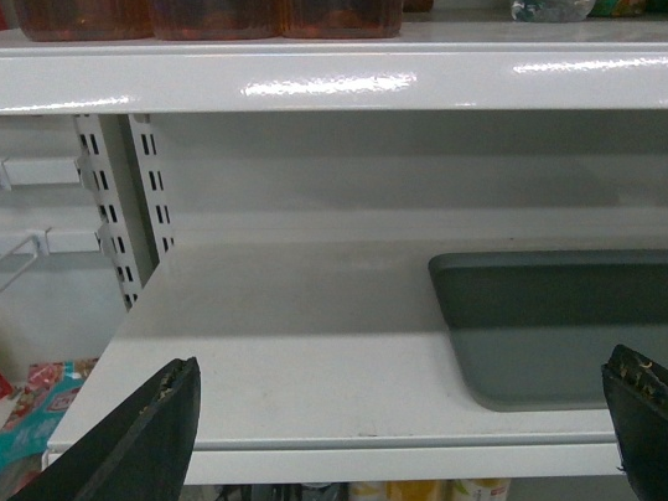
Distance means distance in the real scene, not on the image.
Measured point to point, the point at column 625, row 84 and the point at column 490, row 370 are 291 mm apart.
Measured point to point, the point at column 65, row 101 and the point at column 184, row 108 are 57 mm apart.
Measured point to point, the point at column 175, row 42 and the point at column 625, row 357 are 243 mm apart.
The distance from the camera to the point at column 65, row 101 is 246 mm.
